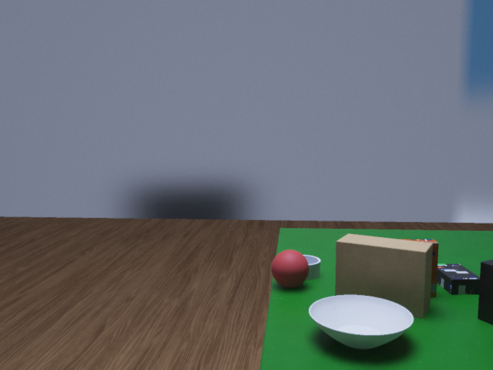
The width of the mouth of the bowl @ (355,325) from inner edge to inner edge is 11 cm.
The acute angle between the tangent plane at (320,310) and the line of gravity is 42 deg.
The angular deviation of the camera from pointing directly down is 83 deg.
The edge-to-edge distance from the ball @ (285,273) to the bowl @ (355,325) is 11 cm.
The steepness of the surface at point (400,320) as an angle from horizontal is 45 deg.
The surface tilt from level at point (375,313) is 42 deg.
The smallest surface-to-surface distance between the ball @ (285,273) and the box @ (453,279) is 20 cm.
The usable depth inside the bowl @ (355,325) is 3 cm.
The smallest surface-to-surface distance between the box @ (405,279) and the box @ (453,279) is 6 cm.
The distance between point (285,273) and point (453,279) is 24 cm.
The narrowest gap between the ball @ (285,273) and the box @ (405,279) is 5 cm.
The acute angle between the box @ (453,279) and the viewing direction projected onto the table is 0 deg.
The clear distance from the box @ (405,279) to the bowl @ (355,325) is 4 cm.
